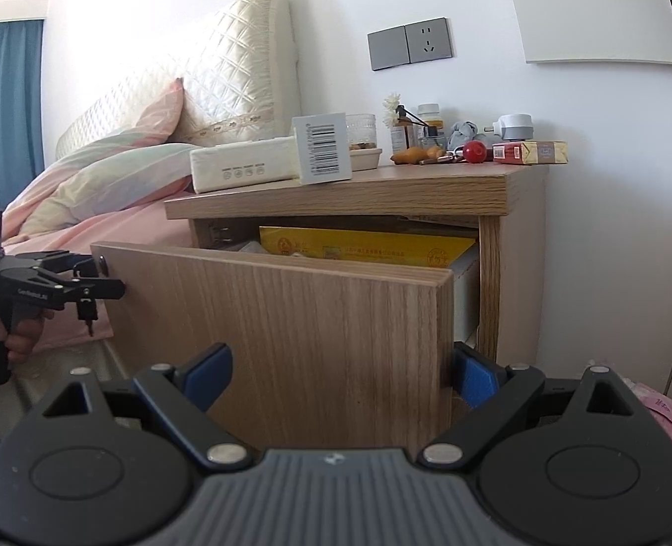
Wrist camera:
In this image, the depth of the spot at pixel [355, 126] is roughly 24.0 inches.
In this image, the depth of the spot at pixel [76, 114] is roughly 62.7 inches.
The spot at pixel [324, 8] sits 26.8 inches from the camera.
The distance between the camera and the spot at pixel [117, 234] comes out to 18.7 inches.
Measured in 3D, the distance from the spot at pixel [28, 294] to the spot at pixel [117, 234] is 10.3 inches.
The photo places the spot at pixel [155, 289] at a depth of 9.8 inches.
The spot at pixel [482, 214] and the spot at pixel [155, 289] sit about 9.1 inches from each other.
